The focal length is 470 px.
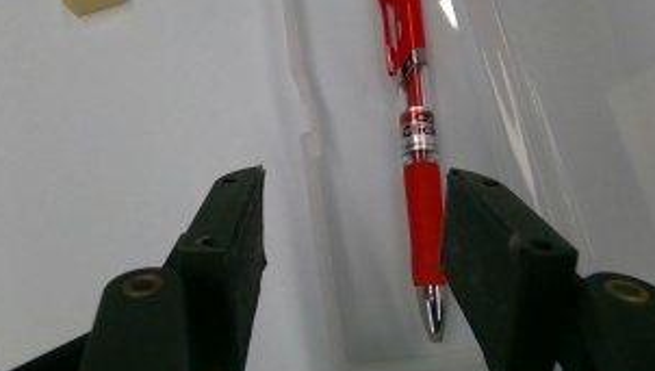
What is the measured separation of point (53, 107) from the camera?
18.4cm

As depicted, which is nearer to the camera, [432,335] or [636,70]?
[432,335]

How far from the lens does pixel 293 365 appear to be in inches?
5.85

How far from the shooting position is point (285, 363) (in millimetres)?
149

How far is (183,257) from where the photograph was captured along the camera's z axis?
0.071 m

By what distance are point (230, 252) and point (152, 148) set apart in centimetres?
11.5

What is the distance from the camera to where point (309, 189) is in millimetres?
165

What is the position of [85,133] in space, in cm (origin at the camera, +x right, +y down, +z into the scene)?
(-9.5, -2.0, 17.9)

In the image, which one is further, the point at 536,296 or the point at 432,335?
the point at 432,335

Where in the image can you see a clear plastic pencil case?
(358, 235)

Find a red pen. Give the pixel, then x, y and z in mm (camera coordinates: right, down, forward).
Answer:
(415,126), at (28, -19, 155)

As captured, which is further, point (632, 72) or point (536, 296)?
point (632, 72)

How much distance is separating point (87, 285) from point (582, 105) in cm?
18.3

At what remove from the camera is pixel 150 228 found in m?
0.165

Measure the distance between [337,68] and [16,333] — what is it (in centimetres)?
14.8

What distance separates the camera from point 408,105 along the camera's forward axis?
16.0cm

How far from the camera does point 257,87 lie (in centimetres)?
17.8

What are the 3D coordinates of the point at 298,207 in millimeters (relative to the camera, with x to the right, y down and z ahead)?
(-10, 7, 163)

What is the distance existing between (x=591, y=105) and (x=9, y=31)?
0.773 feet
